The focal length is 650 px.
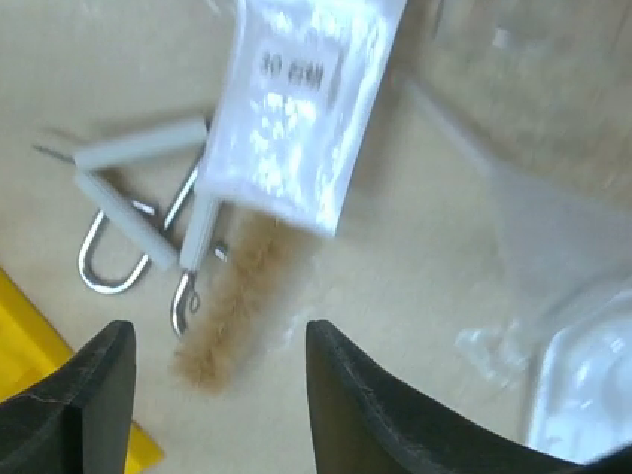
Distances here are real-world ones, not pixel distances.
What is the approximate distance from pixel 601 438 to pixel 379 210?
12.3cm

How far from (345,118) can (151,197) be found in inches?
3.54

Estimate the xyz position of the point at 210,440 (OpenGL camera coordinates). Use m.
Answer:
(-0.050, -0.096, -0.299)

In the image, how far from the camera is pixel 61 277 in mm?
284

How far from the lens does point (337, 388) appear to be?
10.4 centimetres

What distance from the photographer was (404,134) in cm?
25.2

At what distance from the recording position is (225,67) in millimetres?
251

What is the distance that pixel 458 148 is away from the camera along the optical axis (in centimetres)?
25.1

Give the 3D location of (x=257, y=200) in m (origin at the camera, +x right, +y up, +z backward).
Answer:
(-0.023, 0.013, -0.241)

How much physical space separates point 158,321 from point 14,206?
83 millimetres

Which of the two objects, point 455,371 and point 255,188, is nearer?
point 255,188

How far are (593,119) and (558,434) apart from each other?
120 millimetres

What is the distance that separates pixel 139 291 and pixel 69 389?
191 millimetres

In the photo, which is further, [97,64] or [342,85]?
[97,64]

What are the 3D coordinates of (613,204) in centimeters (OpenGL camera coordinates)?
(10.6, 1.1, -25.1)

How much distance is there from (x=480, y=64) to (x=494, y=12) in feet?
0.06

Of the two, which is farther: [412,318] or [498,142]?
[412,318]

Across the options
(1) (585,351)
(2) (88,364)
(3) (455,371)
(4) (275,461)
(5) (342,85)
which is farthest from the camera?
(4) (275,461)

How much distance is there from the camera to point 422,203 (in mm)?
258

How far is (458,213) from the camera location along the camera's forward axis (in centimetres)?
25.8

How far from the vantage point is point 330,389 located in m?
0.11

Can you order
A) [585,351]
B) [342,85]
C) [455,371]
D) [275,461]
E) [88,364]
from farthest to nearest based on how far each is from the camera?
[275,461] > [455,371] > [585,351] > [342,85] > [88,364]

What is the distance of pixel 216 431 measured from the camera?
0.976ft
